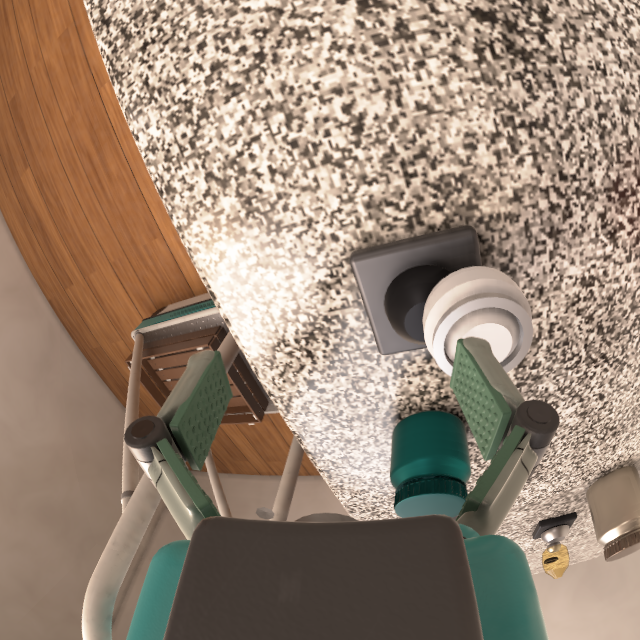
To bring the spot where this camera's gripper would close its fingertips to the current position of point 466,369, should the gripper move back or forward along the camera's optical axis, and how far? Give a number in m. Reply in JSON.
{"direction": "back", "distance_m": 0.019}

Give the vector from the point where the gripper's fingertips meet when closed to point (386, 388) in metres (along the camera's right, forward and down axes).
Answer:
(0.054, 0.166, 0.044)

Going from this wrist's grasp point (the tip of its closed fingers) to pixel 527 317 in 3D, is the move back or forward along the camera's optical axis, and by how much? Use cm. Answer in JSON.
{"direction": "forward", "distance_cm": 2.0}

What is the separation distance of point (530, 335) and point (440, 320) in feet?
0.181

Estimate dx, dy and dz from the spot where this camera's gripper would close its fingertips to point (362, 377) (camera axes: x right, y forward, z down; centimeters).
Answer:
(3.1, 16.3, 3.3)

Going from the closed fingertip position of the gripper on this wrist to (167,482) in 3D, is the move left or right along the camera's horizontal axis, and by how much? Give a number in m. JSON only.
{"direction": "left", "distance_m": 0.051}

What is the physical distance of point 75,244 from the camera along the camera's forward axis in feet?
4.670

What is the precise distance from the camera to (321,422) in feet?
1.136

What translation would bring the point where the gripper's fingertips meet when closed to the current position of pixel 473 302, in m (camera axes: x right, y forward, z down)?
(0.071, 0.022, -0.029)

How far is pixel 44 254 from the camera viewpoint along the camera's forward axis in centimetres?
150.7

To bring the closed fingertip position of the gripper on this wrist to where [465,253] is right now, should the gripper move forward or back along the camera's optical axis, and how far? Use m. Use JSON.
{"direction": "forward", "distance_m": 0.066}

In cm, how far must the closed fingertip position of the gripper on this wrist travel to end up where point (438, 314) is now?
7.5

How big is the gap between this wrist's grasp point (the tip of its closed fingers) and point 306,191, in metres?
0.133

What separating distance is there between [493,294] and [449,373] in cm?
5.6

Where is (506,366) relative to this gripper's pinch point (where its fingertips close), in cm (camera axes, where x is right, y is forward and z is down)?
(10.3, 4.1, 0.8)

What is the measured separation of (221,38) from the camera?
15.6 cm

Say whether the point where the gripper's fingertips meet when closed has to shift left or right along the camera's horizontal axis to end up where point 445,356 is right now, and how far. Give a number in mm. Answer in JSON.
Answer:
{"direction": "right", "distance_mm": 64}

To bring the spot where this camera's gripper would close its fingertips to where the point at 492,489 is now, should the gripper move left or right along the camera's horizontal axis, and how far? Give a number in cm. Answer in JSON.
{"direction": "right", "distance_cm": 3.3}

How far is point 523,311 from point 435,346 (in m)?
0.053

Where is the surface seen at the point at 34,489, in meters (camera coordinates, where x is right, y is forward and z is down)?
(-1.772, 1.318, 1.052)
